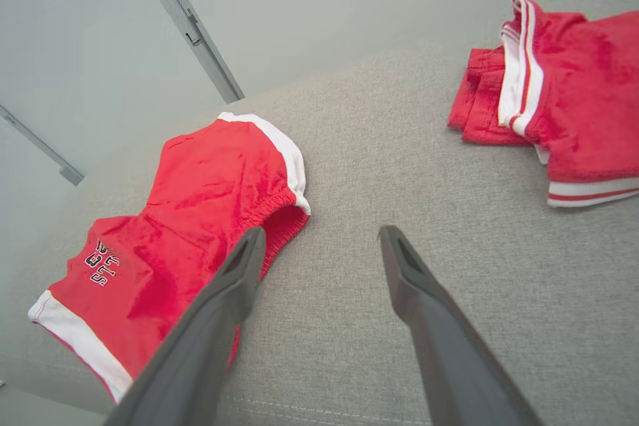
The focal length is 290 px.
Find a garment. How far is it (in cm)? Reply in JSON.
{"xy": [229, 179], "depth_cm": 30.4}
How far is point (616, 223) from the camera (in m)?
0.16
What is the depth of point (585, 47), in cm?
21.5
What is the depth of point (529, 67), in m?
0.21
